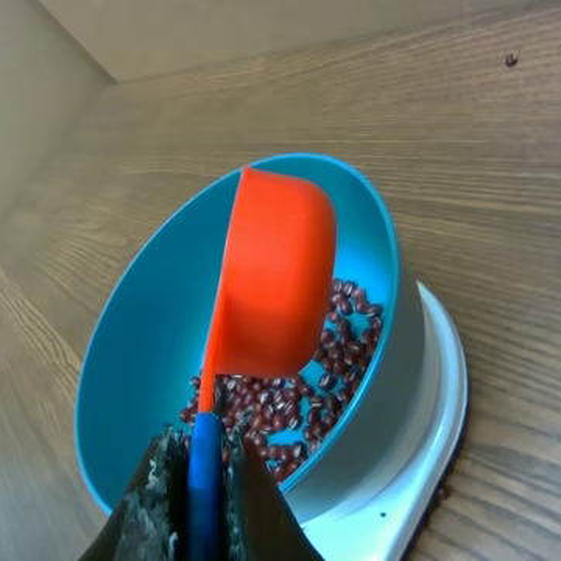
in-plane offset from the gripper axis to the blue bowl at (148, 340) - 4.0 cm left and 7.8 cm down
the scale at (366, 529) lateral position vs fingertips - 6.0 cm right
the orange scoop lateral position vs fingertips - 1.4 cm right
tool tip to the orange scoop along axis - 4.4 cm
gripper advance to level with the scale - 7.2 cm
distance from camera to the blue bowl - 28.3 cm
